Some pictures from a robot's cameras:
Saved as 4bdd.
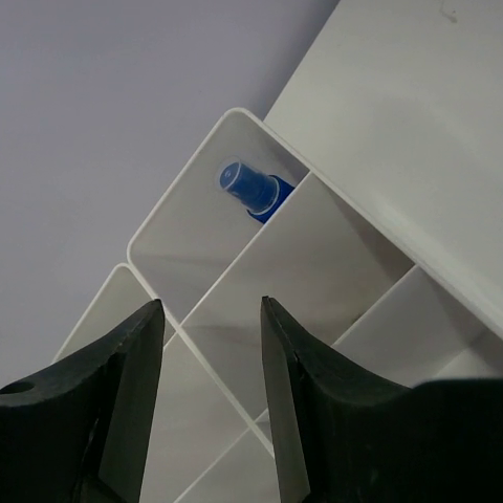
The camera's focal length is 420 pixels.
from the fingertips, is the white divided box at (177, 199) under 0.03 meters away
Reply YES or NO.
NO
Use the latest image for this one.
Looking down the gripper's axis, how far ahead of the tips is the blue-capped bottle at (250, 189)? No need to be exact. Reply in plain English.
Around 0.05 meters forward.
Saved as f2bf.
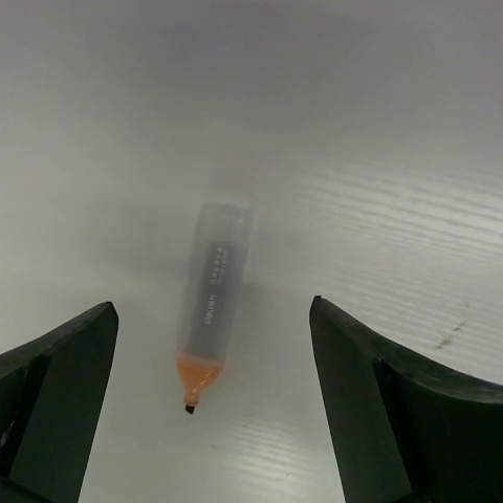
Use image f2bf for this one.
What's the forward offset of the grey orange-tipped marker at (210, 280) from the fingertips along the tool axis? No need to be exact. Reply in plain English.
0.04 meters in the pointing direction.
